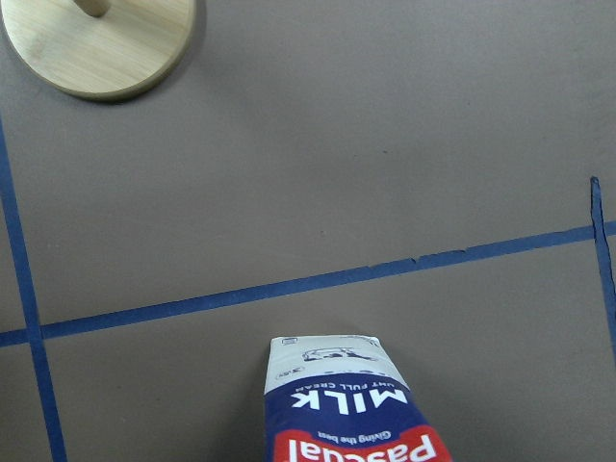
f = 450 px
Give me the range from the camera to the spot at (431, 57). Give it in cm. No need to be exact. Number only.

31

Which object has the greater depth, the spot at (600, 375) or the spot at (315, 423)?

spot at (600, 375)

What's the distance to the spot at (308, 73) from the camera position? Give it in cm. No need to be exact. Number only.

31

